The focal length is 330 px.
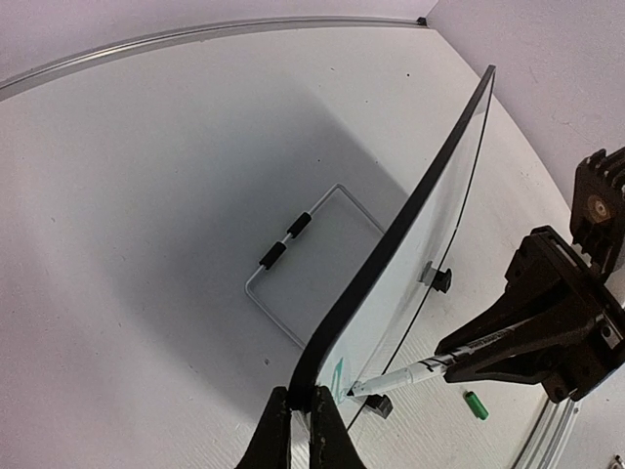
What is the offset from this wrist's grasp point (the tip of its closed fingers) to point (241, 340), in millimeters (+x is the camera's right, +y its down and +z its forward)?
(-52, 41, 167)

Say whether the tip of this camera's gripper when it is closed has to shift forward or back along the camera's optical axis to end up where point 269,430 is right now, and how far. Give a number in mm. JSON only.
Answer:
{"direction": "back", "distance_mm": 27}

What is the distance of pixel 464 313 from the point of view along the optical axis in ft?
1.188

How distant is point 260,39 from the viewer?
42.3cm

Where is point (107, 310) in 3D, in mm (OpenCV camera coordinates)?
(-157, 65, 228)

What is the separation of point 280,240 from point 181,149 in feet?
0.444

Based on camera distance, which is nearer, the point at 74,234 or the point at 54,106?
the point at 74,234

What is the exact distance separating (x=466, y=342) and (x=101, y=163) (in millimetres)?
325

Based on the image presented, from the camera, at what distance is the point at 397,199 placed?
390 mm

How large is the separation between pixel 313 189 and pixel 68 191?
245mm

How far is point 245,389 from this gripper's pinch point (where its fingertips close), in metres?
0.178

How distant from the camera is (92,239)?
9.60 inches

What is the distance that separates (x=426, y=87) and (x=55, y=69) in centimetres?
58.4

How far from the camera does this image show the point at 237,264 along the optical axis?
0.940ft

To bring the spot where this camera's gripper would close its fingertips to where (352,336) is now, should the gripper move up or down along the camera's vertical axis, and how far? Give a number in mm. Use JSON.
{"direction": "up", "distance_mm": 18}

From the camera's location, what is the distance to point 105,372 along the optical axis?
20.9cm

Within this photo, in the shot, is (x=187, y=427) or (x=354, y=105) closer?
(x=187, y=427)

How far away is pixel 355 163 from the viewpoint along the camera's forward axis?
387mm

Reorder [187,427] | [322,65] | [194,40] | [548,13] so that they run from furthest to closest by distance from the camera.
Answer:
[548,13], [322,65], [194,40], [187,427]

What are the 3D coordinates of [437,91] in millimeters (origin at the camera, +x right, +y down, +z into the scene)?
(250, -256, 552)

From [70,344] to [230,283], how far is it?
14.7 centimetres

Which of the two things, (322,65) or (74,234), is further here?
(322,65)

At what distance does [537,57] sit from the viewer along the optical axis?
1.851 feet

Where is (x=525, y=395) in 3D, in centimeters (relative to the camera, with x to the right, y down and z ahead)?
(31.0, 23.3, 35.3)

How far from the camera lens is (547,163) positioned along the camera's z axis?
0.657 meters

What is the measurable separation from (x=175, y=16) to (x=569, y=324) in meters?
0.516

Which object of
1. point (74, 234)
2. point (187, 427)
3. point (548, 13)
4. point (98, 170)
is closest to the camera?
point (187, 427)
